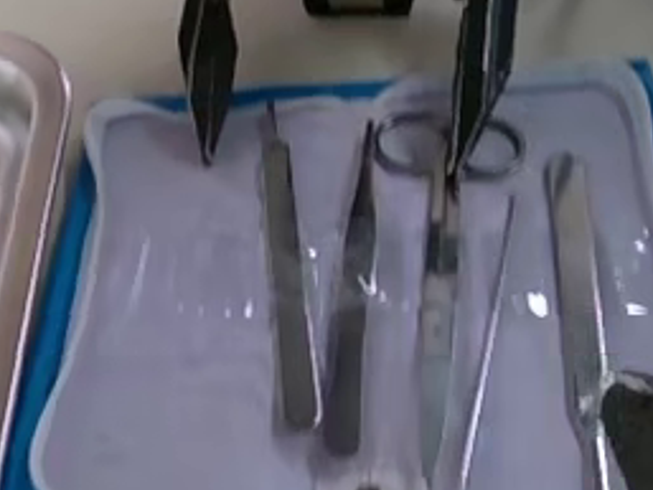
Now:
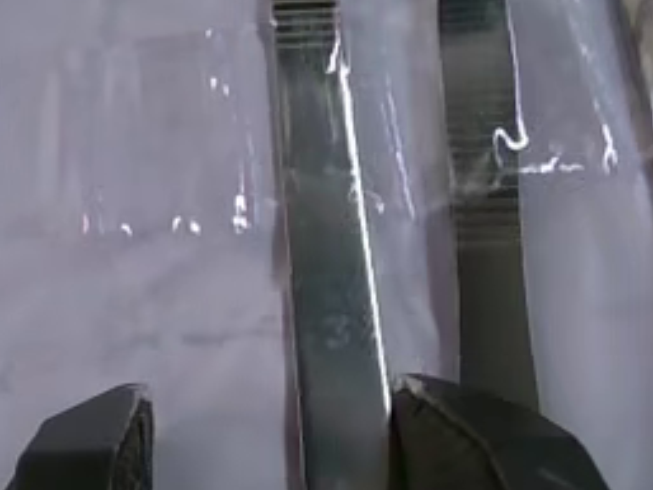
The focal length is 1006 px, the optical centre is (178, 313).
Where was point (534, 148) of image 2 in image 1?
[376, 295]
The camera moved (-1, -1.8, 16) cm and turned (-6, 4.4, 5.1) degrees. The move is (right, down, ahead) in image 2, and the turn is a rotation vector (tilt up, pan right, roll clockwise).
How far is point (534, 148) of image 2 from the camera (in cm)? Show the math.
Same point in image 1: (376, 295)
Lens distortion: small
With the camera's turn undone = (376, 295) rotated by (6, -4.4, -5.1) degrees = (291, 176)
Shift in x = 291 - 534 = -243 px
Pixels from centre = 291 - 178 = 113 px
Depth = (focal length × move right - pixels from centre × move ahead) / shift = (1006 × (-1) - 113 × 16) / (-243) = (-1006 - 1808) / (-243) = -2814 / (-243) = 11.6 cm
